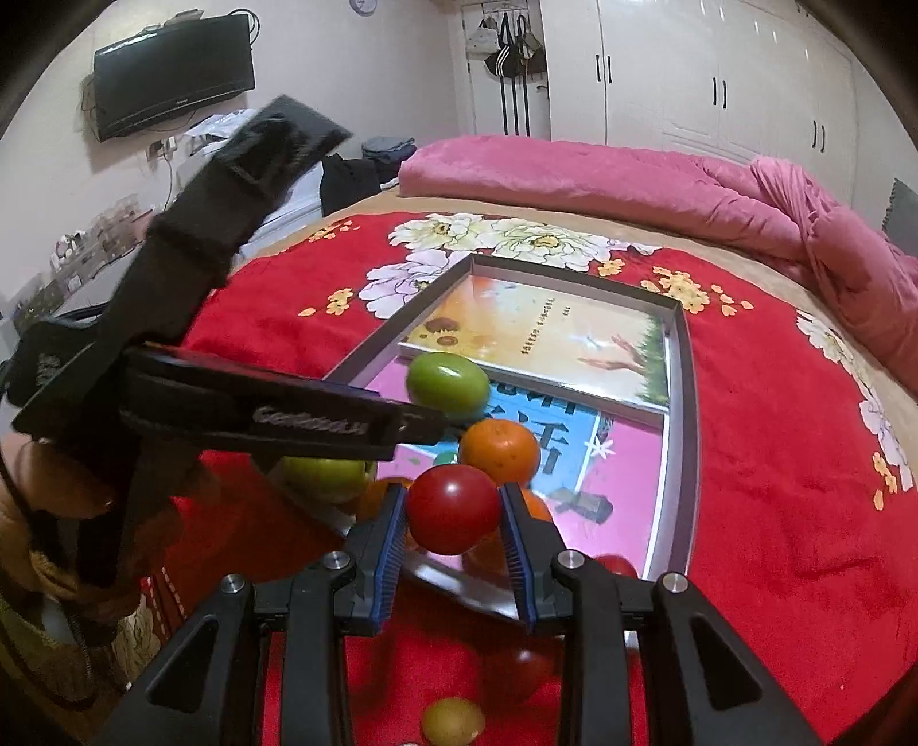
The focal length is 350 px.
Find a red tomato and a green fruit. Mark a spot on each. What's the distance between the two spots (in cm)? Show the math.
Red tomato: pixel (454, 508), depth: about 10.3 cm
Green fruit: pixel (448, 385), depth: about 20.5 cm
Difference in the image plane: about 4.2 cm
Depth difference = 20.5 - 10.3 = 10.2 cm
Distance = sqrt(difference in the image plane^2 + depth difference^2) = sqrt(4.2^2 + 10.2^2) = 11.0 cm
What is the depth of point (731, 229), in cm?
45.1
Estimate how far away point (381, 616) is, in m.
0.067
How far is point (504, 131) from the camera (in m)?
2.542
